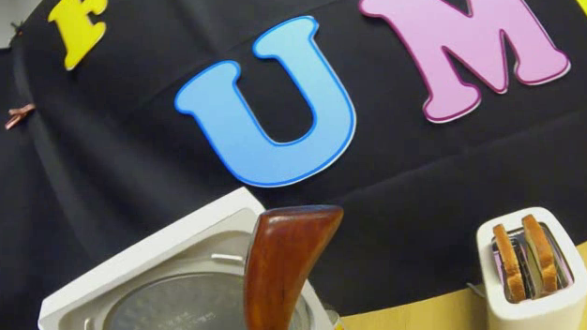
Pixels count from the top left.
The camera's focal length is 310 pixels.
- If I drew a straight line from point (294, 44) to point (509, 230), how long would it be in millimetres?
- roughly 505mm
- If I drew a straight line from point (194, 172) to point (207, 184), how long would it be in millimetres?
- roughly 40mm
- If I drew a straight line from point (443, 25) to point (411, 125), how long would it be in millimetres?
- roughly 227mm
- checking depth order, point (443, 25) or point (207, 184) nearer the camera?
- Point (443, 25) is in front.
